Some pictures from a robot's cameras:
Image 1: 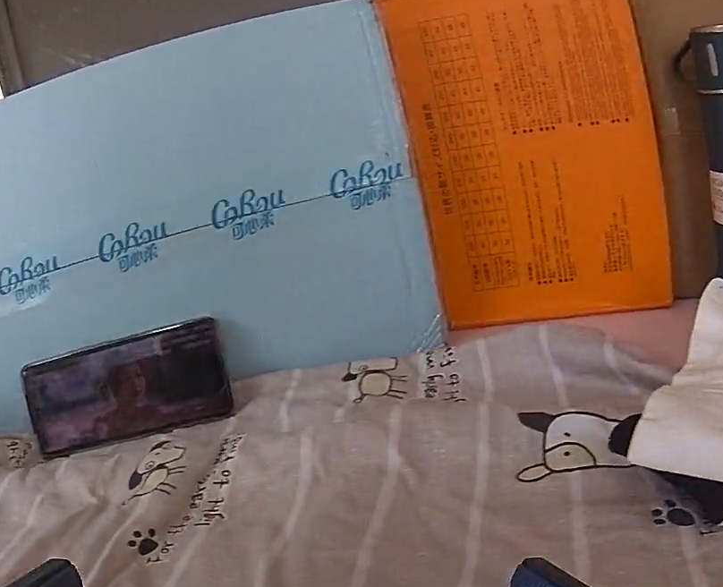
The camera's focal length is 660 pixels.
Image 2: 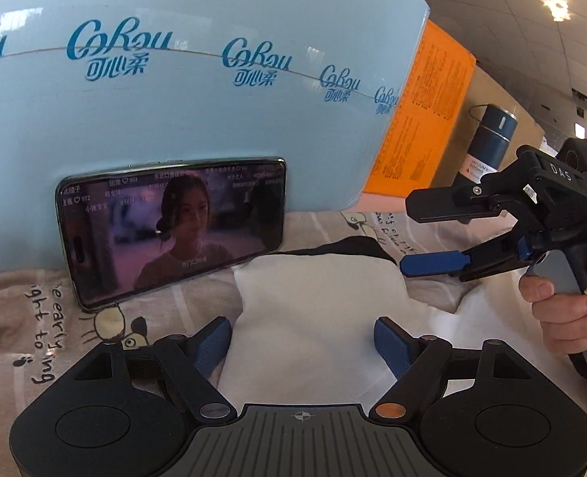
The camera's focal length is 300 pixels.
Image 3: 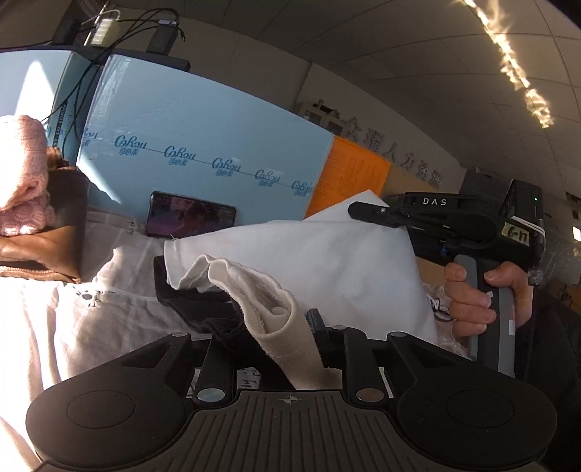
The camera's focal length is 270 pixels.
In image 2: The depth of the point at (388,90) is 278 millimetres.
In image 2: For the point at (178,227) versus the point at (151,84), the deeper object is the point at (178,227).
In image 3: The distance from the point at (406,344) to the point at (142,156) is 442 millimetres.
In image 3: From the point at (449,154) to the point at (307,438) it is 6646 millimetres.
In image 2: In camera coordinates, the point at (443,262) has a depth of 229 millimetres.
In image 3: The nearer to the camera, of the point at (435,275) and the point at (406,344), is the point at (406,344).
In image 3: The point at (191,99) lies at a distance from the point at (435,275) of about 857 millimetres.
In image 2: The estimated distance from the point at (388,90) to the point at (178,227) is 249 millimetres.
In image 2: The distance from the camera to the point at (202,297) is 178 millimetres.
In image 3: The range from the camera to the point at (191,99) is 373 millimetres.
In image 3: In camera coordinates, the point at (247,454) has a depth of 42 millimetres.
